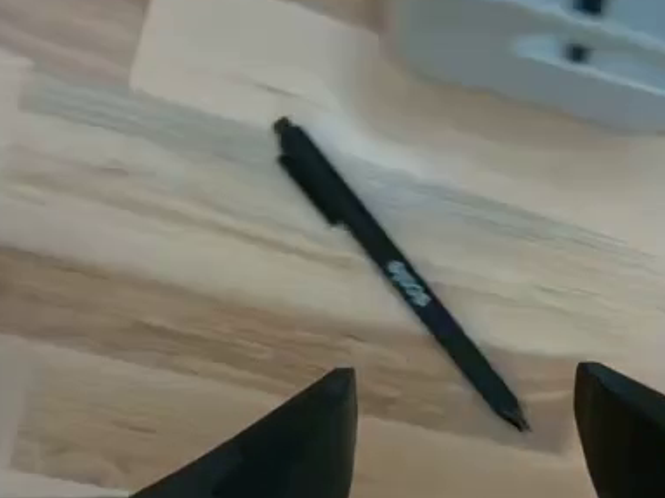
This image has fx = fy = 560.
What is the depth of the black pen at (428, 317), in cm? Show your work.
Actual size ≈ 14.2 cm
Edge pixels: (274, 125), (517, 429)
Size in the image = √((517 - 274)² + (429 - 125)²) = 389 px
Depth = focal length × actual size / size in the image = 560 × 14.2 / 389 = 20.4 cm
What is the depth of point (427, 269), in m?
0.206
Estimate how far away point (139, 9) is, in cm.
18.0
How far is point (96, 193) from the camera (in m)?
0.182
